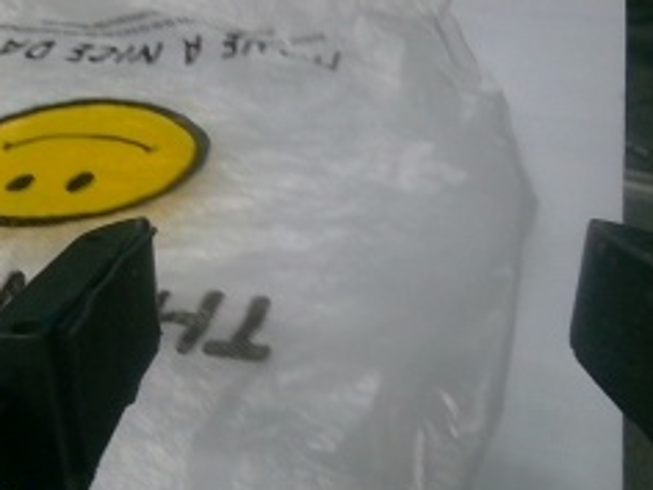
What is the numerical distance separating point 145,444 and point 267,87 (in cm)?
17.2

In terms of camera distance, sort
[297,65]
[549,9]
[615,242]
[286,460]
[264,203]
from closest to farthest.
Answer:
1. [615,242]
2. [286,460]
3. [264,203]
4. [297,65]
5. [549,9]

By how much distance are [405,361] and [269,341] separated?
4.1cm

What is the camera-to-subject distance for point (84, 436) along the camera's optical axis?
0.234ft

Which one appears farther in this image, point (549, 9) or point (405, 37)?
point (549, 9)

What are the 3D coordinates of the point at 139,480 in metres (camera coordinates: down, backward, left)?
(0.060, -0.152, 0.048)

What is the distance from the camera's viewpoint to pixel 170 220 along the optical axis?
22.1cm

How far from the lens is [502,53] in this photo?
12.02 inches

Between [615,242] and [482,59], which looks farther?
[482,59]

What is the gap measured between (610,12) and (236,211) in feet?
0.812

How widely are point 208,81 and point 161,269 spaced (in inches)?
4.61

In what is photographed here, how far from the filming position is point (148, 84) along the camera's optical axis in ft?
0.933

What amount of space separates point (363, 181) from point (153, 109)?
0.110 meters

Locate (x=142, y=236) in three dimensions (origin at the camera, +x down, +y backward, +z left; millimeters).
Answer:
(-1, -93, 29)

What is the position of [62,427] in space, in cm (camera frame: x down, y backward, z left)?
(2.1, -6.8, 3.0)

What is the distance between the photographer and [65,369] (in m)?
0.068

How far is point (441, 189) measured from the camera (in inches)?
8.24

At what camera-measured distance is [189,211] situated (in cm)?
22.4

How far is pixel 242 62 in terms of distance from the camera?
29.0cm

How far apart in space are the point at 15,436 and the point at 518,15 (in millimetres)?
337

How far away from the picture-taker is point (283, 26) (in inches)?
11.73

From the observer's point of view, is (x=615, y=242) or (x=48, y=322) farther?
(x=615, y=242)

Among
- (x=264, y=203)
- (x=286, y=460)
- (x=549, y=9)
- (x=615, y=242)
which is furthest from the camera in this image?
(x=549, y=9)
